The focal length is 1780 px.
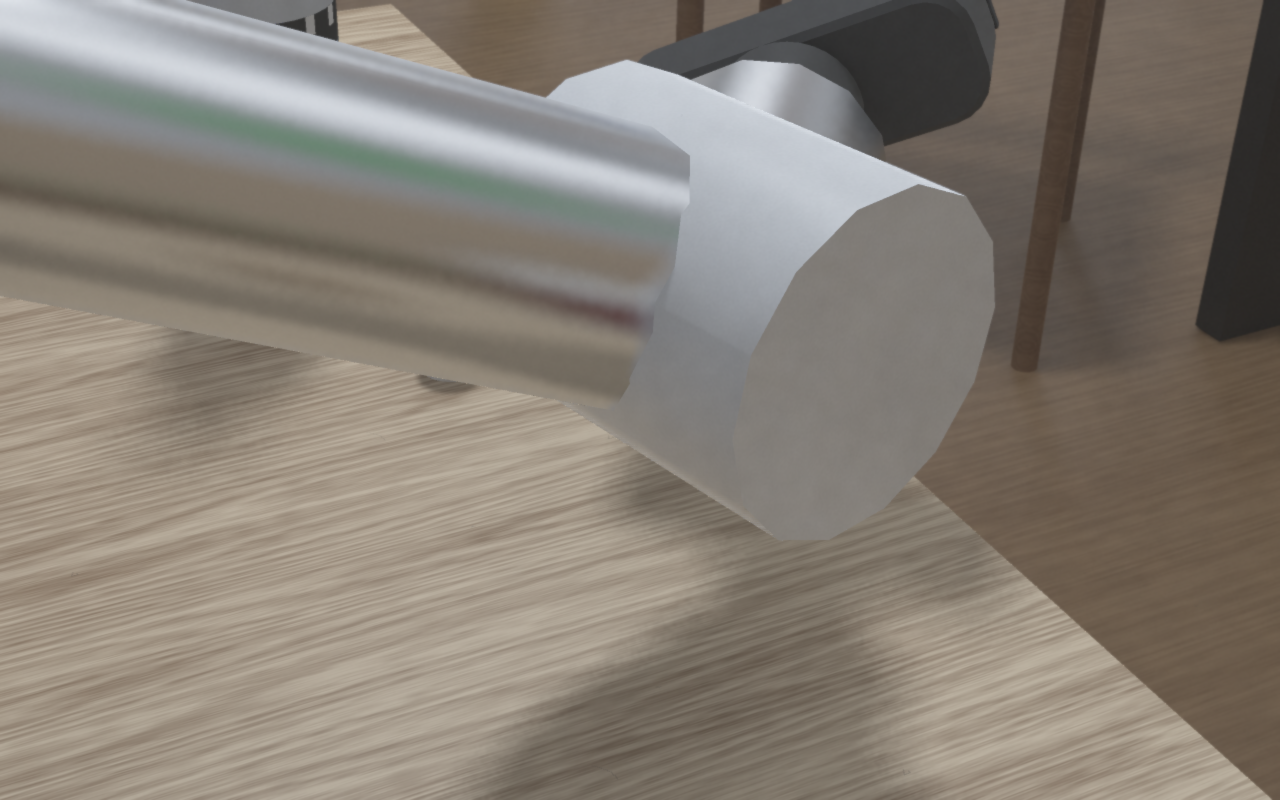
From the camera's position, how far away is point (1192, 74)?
8.588ft

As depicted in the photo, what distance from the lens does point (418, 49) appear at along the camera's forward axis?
0.92 m

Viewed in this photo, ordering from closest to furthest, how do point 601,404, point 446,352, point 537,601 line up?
point 446,352 → point 601,404 → point 537,601

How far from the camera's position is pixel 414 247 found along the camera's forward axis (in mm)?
373

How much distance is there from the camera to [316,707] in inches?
19.22

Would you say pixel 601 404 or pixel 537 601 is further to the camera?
pixel 537 601

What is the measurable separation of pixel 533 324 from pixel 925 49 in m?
0.19

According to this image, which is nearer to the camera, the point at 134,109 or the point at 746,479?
the point at 134,109

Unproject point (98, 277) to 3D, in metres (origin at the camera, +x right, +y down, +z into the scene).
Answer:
(-0.108, -0.025, 0.356)

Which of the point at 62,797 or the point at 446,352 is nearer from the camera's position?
the point at 446,352

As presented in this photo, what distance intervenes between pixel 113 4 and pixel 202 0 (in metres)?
0.27

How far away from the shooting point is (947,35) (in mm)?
520

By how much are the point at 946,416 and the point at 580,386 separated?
0.319ft

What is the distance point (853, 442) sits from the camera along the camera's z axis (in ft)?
1.38

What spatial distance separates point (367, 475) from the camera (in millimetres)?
585

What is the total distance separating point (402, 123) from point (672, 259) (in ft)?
0.22

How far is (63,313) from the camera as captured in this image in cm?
67.3

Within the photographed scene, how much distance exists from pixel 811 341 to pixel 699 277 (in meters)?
0.03

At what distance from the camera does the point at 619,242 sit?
15.46 inches

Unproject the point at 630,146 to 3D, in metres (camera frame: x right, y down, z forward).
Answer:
(-0.002, -0.058, 0.405)

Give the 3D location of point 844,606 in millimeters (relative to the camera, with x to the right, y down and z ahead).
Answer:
(61, 62, 530)

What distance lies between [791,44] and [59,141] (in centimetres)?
25.0

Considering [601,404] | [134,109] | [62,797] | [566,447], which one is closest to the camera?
[134,109]
